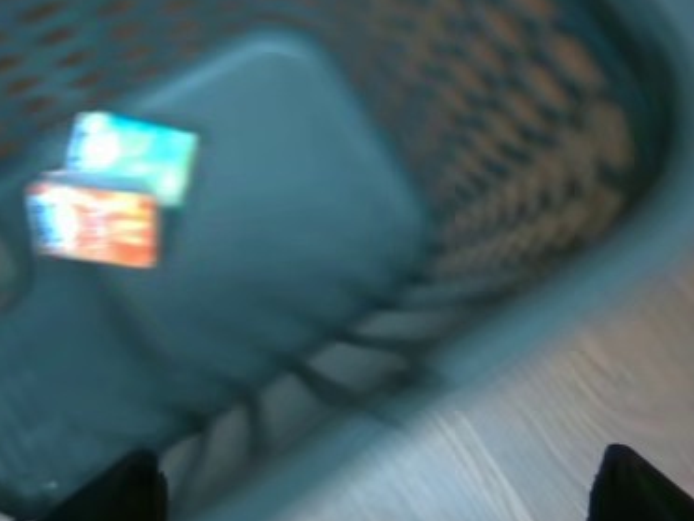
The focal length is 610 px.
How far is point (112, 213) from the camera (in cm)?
39.3
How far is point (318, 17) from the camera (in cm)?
43.0
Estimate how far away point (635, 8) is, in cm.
21.4
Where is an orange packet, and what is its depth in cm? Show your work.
Location: (94, 223)
Opposite edges: (87, 261), (97, 189)
Span in pixels = sqrt((97 - 87)**2 + (261 - 189)**2) = 73 px
Real span ~ 4.9 cm
Depth = focal length * real span / span in pixels = 610 * 4.9 / 73 = 40.9 cm
